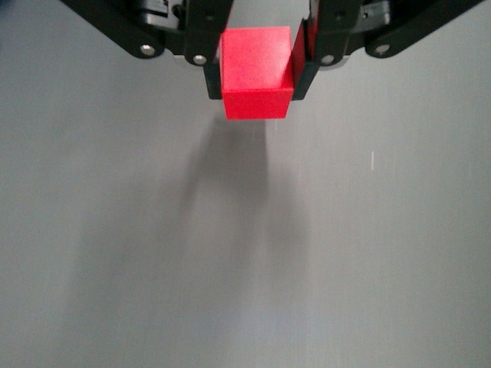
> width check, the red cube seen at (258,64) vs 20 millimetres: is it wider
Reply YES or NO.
YES
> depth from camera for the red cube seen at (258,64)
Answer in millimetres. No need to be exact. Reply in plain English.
From the lens, the red cube seen at (258,64) is about 138 millimetres away.
